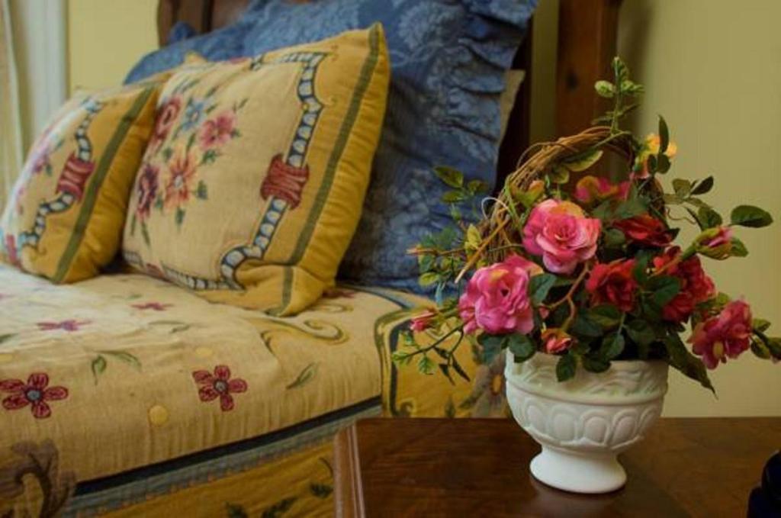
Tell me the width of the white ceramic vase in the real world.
0.14 meters.
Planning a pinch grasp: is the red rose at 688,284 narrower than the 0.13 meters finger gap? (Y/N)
Y.
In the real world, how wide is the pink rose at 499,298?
0.08 meters.
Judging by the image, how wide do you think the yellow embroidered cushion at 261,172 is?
0.51 meters.
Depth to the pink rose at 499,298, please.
1.02 meters.
